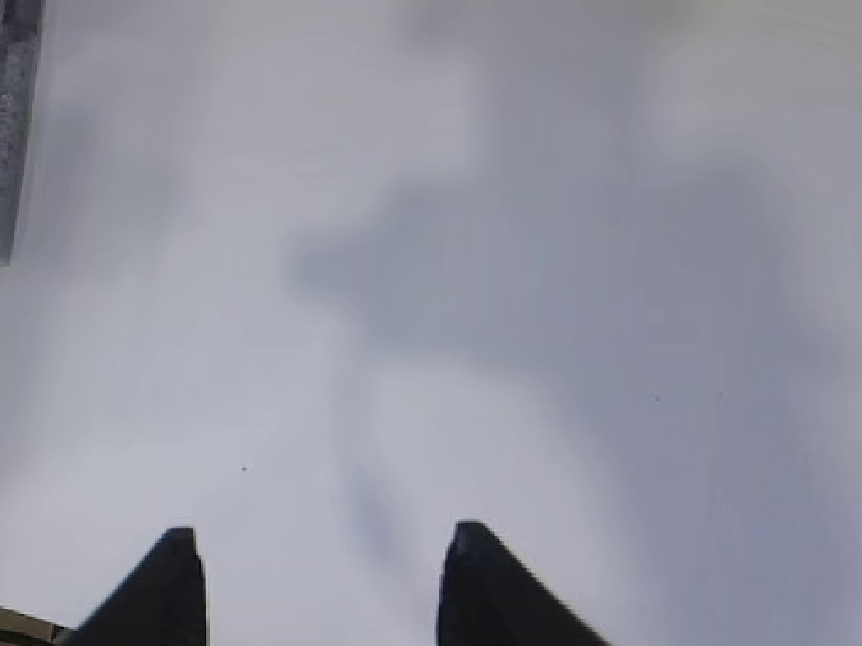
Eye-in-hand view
From the fingertips, the distance to the silver glitter glue tube at (5,127) comes to 30 centimeters.
